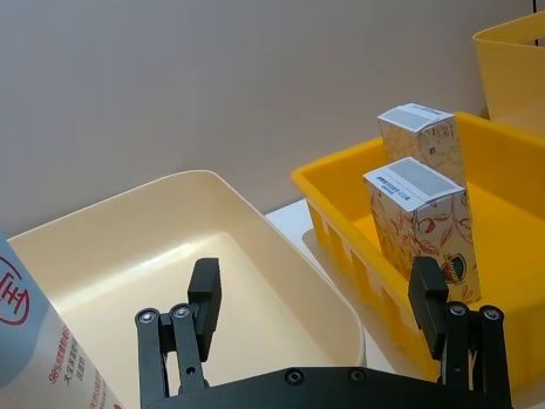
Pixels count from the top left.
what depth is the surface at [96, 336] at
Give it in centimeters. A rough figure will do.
40
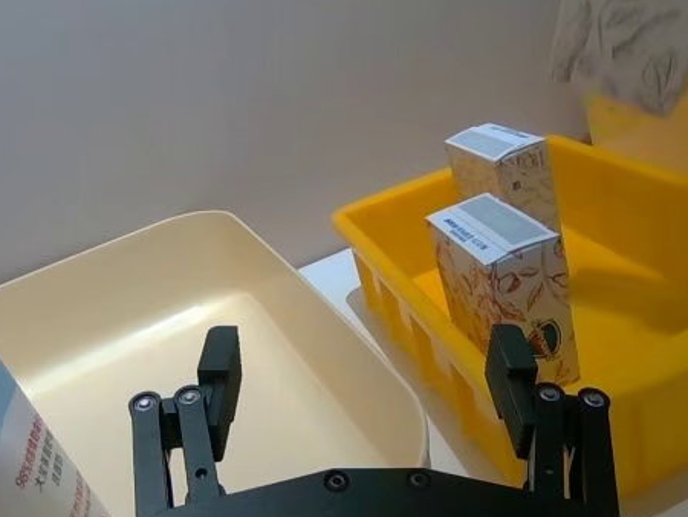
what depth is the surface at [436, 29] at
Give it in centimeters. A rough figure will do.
49
